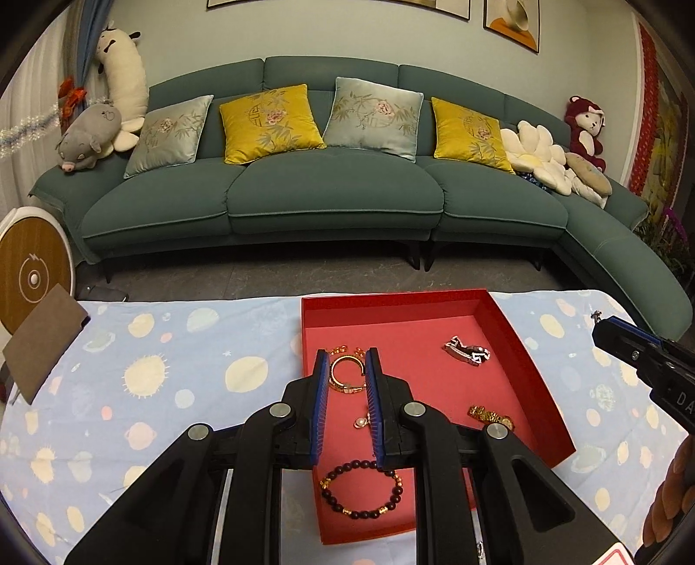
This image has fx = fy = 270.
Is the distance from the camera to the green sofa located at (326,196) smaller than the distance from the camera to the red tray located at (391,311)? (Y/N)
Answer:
N
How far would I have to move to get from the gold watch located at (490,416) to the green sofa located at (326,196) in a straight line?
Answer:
The direct distance between the gold watch located at (490,416) and the green sofa located at (326,196) works out to 71.4 cm.
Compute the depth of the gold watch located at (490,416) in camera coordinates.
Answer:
Measured from the camera, the gold watch located at (490,416) is 23.1 cm away.
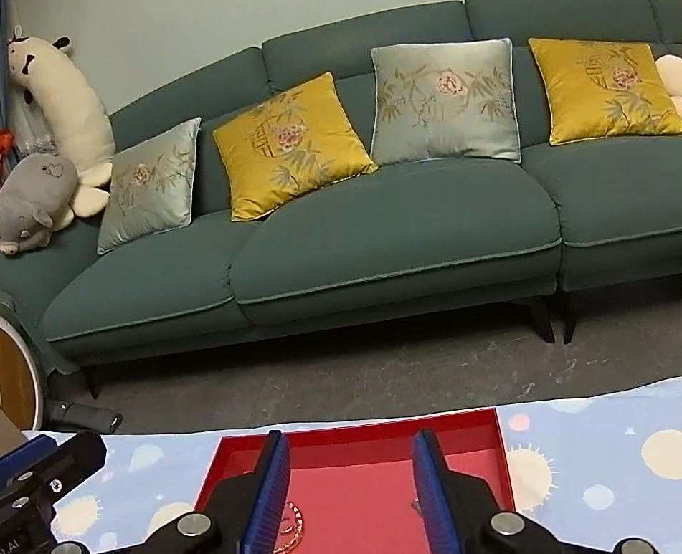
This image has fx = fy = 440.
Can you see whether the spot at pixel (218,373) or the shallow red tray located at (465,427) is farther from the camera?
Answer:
Looking at the spot at pixel (218,373) and the shallow red tray located at (465,427), the one further back is the spot at pixel (218,373).
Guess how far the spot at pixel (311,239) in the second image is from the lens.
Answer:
Measured from the camera, the spot at pixel (311,239) in the second image is 94.8 cm away.
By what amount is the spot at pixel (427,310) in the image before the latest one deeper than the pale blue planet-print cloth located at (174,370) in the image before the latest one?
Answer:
Measured from the camera, the spot at pixel (427,310) in the image before the latest one sits behind the pale blue planet-print cloth located at (174,370) in the image before the latest one by 7.6 cm.
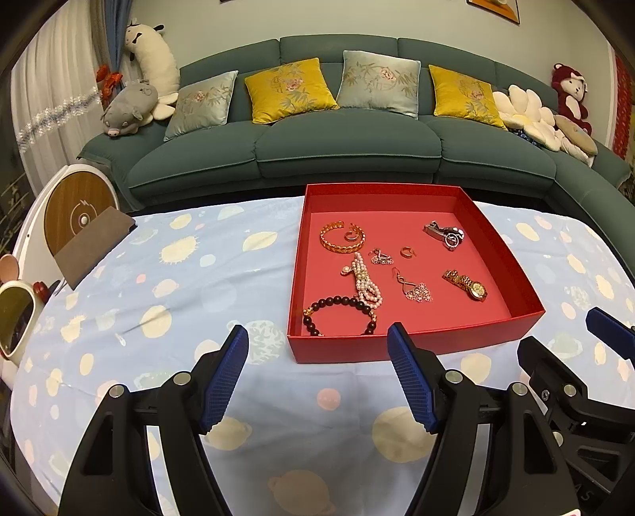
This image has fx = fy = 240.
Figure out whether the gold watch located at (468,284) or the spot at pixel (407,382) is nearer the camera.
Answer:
Of the gold watch located at (468,284) and the spot at pixel (407,382), the one nearer the lens is the spot at pixel (407,382).
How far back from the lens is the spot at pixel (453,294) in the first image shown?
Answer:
Looking through the camera, the spot at pixel (453,294) in the first image shown is about 32.1 cm away.
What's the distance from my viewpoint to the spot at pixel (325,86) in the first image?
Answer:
The spot at pixel (325,86) in the first image is at a depth of 104.9 cm.
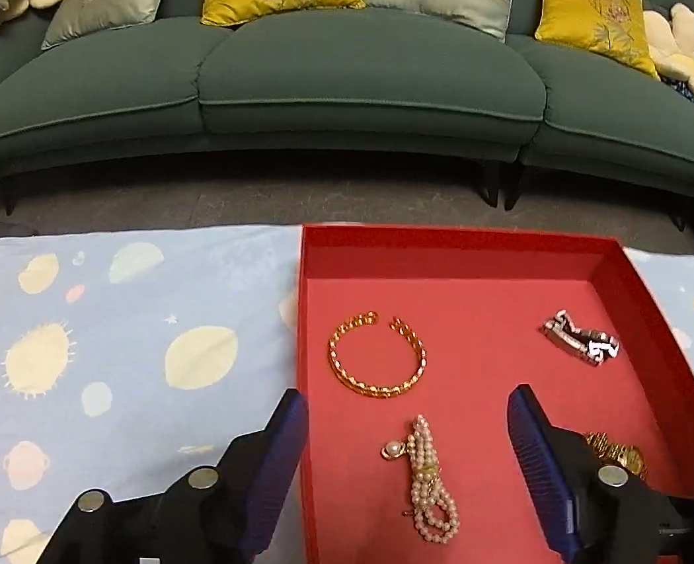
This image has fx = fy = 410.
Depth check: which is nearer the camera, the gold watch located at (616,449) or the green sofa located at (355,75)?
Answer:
Between the gold watch located at (616,449) and the green sofa located at (355,75), the one closer to the camera is the gold watch.
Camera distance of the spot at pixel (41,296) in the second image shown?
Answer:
The spot at pixel (41,296) in the second image shown has a depth from the camera of 115.2 cm.
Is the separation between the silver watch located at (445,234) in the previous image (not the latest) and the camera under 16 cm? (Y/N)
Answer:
N
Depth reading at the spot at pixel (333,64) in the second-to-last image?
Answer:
The photo places the spot at pixel (333,64) in the second-to-last image at a depth of 103.9 cm.
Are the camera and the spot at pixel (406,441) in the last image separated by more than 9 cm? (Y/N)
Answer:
Y
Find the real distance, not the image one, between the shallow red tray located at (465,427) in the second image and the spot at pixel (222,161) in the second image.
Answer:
From the shallow red tray located at (465,427) in the second image to the spot at pixel (222,161) in the second image it is 120.9 cm.
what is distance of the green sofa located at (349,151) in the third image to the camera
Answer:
Measured from the camera, the green sofa located at (349,151) in the third image is 79.3 cm away.
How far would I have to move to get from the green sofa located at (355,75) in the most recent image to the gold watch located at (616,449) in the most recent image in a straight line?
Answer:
Straight-line distance, the green sofa located at (355,75) in the most recent image to the gold watch located at (616,449) in the most recent image: 71.6 cm.
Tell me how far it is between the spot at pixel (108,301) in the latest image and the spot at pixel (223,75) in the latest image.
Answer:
A string stretched from the spot at pixel (108,301) in the latest image to the spot at pixel (223,75) in the latest image would measure 58.9 cm.
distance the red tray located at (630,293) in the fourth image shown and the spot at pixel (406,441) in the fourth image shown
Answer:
The red tray located at (630,293) in the fourth image shown and the spot at pixel (406,441) in the fourth image shown sit about 19.8 cm from each other.
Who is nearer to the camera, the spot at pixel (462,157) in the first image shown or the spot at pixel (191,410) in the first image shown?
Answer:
Between the spot at pixel (462,157) in the first image shown and the spot at pixel (191,410) in the first image shown, the lens is nearest to the spot at pixel (191,410) in the first image shown.
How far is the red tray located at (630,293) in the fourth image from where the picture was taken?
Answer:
The red tray located at (630,293) in the fourth image lies at roughly 25.0 cm from the camera.
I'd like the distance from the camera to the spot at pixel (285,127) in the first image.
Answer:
The spot at pixel (285,127) in the first image sits 93.2 cm from the camera.
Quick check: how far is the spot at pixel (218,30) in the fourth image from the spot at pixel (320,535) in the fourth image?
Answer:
Measured point to point, the spot at pixel (218,30) in the fourth image and the spot at pixel (320,535) in the fourth image are 100.0 cm apart.
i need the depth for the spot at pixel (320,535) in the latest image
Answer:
Measured from the camera, the spot at pixel (320,535) in the latest image is 17.3 cm away.
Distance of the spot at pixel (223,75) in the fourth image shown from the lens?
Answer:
The z-distance from the camera to the spot at pixel (223,75) in the fourth image shown is 69.0 cm.
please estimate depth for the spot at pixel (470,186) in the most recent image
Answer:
The photo places the spot at pixel (470,186) in the most recent image at a depth of 105.7 cm.
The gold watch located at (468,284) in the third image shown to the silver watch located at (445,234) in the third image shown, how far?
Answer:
Taking depth into account, the gold watch located at (468,284) in the third image shown and the silver watch located at (445,234) in the third image shown are 8.6 cm apart.
